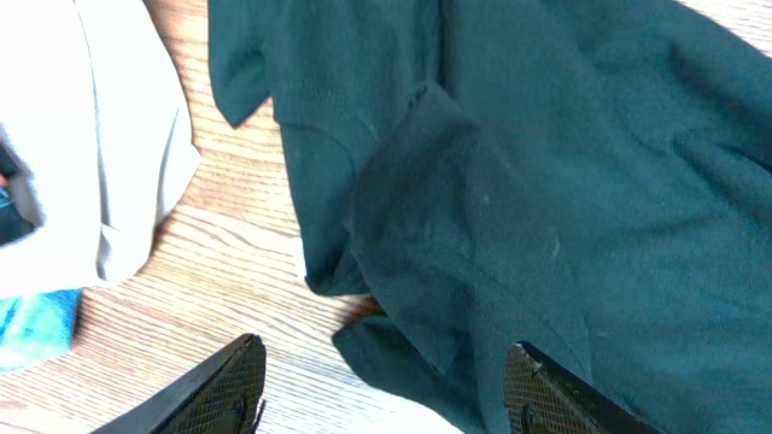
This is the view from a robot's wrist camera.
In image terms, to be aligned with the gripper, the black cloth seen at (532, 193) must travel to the left.
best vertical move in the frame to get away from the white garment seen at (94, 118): down
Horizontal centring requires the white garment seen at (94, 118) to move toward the right.
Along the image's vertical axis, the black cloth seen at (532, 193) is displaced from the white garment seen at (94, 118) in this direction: down.
